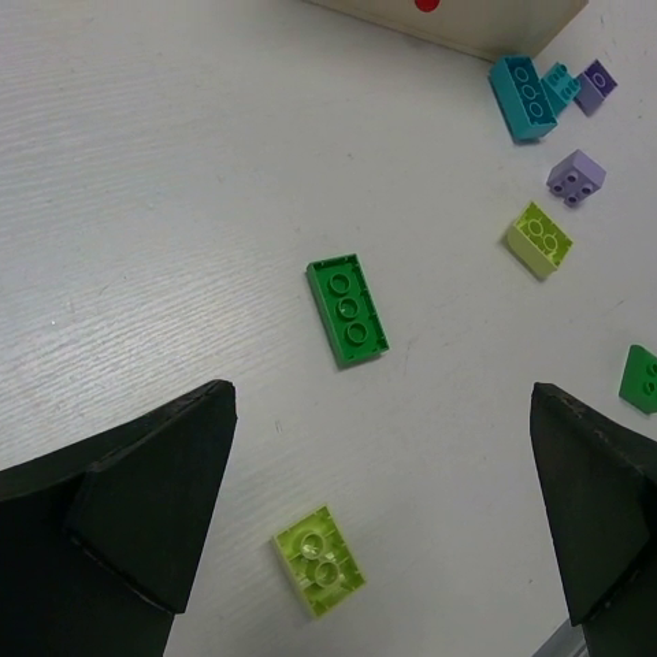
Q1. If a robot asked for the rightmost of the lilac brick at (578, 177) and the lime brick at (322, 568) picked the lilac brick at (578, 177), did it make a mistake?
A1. no

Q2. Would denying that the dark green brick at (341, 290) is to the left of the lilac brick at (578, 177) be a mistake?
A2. yes

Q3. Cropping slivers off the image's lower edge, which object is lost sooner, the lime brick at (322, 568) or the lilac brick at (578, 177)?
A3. the lime brick

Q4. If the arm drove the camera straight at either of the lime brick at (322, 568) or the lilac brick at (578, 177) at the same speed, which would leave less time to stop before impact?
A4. the lime brick

